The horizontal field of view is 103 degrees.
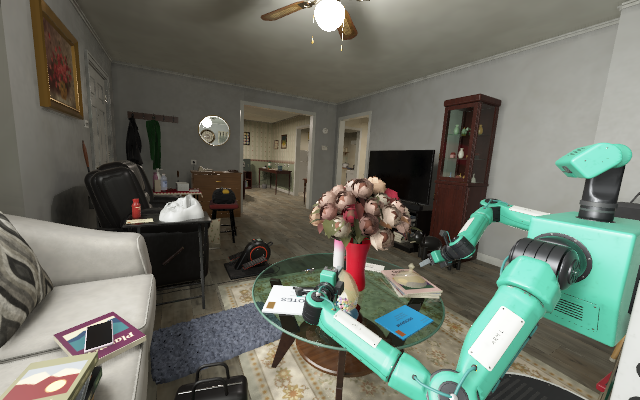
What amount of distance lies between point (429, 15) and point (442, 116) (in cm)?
159.2

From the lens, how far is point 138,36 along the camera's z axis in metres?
3.024

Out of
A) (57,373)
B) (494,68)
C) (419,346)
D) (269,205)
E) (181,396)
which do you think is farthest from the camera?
(269,205)

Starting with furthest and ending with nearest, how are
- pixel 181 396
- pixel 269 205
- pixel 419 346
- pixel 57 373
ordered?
1. pixel 269 205
2. pixel 419 346
3. pixel 181 396
4. pixel 57 373

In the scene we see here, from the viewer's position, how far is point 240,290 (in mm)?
2150

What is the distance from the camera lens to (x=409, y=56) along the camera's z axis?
315.5 centimetres

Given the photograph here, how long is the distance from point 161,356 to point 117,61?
4432 millimetres

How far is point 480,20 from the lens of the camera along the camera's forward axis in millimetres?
2315

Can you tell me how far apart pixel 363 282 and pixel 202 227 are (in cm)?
150.4

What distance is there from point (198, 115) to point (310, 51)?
2.476 m

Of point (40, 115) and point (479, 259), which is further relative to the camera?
point (479, 259)

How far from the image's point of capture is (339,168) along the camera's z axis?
5.970 meters

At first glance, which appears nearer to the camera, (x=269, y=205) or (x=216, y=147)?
(x=216, y=147)

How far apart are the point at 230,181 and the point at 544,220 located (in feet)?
14.778

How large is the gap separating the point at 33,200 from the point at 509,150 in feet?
13.710

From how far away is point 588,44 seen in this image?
2.336 meters

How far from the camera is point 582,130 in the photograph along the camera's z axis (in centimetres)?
238.5

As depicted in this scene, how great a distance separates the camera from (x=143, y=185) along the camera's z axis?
2356mm

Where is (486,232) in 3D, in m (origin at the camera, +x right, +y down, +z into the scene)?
(2.032, 0.397, 3.140)

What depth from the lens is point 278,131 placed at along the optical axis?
912.8 cm

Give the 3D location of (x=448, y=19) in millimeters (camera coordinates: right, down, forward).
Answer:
(1162, -1633, 2327)

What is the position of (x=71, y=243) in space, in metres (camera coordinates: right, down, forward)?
(-1.229, 0.215, 1.273)

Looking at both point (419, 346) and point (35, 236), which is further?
point (419, 346)
